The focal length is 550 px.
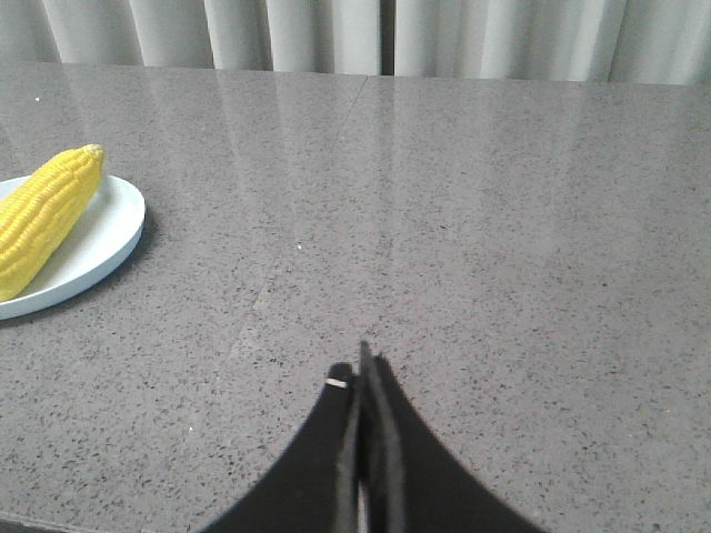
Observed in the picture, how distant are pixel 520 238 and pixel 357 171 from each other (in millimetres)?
173

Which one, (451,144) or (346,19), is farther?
(346,19)

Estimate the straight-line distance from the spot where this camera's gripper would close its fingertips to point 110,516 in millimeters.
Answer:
206

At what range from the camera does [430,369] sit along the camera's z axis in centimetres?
32.5

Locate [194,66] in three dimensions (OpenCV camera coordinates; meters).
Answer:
(-0.233, -0.278, 0.815)

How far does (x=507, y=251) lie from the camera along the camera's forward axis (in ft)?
1.368

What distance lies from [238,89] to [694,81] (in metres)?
0.576

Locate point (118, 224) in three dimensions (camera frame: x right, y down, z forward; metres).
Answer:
(-0.191, -0.023, 0.449)

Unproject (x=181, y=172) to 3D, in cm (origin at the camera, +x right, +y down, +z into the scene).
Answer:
(-16.6, -7.9, 53.4)

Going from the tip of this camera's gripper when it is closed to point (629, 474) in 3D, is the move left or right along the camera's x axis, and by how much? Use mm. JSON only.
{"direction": "right", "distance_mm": 132}

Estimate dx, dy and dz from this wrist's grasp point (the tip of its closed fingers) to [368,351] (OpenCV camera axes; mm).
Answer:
(6, 24, 196)

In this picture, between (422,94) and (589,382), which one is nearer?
(589,382)

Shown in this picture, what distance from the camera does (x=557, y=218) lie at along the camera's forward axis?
0.452 metres

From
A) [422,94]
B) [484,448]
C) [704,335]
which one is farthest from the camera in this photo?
[422,94]

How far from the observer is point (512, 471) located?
272mm

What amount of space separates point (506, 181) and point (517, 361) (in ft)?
0.728

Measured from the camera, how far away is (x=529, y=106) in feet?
2.116

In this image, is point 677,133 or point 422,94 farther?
point 422,94

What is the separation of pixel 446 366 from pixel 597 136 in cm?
37.0

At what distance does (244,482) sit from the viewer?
271 millimetres

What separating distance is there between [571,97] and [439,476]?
2.229ft

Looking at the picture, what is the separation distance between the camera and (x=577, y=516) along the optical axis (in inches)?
9.97

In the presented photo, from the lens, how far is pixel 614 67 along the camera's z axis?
2.339 ft

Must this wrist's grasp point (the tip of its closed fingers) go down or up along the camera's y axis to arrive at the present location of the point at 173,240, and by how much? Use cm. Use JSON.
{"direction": "up", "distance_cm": 4.3}

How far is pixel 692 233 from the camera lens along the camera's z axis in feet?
1.409

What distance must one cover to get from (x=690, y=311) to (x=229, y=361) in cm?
29.8

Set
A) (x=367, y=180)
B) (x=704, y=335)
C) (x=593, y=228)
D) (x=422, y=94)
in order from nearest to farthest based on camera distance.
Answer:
(x=704, y=335) < (x=593, y=228) < (x=367, y=180) < (x=422, y=94)
